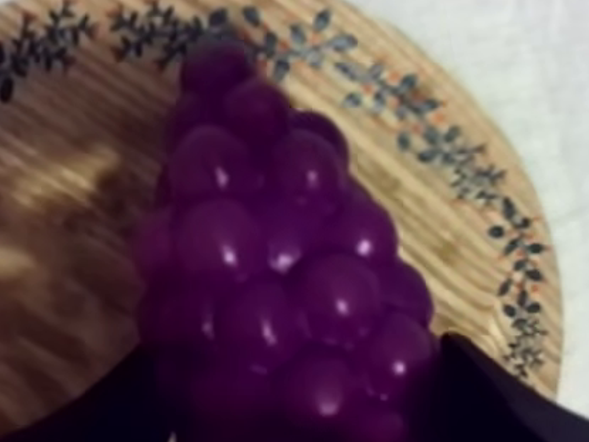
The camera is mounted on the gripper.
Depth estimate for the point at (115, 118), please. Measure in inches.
7
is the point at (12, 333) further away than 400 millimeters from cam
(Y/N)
N.
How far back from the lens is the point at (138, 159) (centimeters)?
17
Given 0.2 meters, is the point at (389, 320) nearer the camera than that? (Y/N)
Y.
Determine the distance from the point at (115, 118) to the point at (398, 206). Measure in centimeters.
10
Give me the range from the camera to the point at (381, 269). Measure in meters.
0.11
